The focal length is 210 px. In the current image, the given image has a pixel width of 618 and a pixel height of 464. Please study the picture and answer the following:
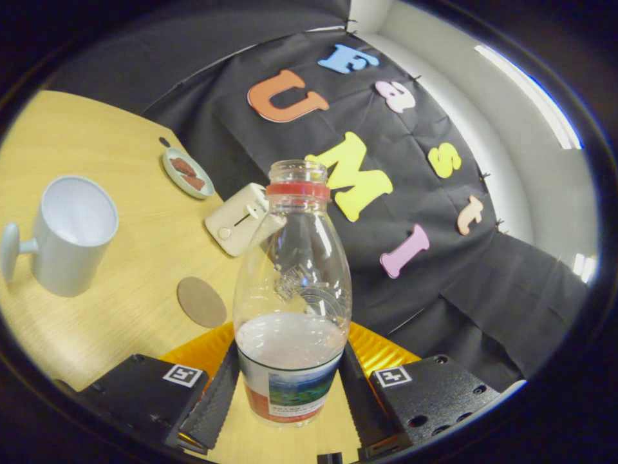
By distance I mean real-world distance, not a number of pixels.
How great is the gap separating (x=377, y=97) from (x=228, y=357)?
1186 mm

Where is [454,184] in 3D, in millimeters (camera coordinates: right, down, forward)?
(834, -315, 969)

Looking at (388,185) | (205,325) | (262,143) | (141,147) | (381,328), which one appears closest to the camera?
(205,325)

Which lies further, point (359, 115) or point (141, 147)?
point (359, 115)

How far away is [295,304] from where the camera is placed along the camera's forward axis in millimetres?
86

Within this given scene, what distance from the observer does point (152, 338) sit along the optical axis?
0.147 meters

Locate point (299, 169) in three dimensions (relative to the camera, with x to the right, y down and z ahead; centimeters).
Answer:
(-0.4, -3.5, 9.7)

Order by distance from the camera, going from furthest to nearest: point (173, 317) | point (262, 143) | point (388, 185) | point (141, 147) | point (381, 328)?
point (381, 328) > point (388, 185) > point (262, 143) > point (141, 147) > point (173, 317)

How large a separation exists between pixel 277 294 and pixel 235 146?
31.97 inches

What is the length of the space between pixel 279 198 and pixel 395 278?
100.8cm

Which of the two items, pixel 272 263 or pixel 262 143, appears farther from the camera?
pixel 262 143

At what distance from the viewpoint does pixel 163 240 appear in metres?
0.287

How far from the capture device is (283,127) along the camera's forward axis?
756 mm

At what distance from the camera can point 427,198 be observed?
0.939 m

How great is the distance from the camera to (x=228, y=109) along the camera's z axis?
69.4cm

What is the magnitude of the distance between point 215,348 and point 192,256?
29.4 cm

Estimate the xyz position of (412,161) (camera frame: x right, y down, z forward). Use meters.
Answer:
(0.512, -0.397, 0.896)

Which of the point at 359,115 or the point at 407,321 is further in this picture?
the point at 407,321

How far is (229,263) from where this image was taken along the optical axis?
44.2 centimetres

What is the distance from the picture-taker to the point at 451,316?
33.16 inches

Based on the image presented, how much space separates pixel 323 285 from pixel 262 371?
0.060 meters

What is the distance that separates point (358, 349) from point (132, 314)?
0.220m

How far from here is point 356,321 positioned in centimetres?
97.0
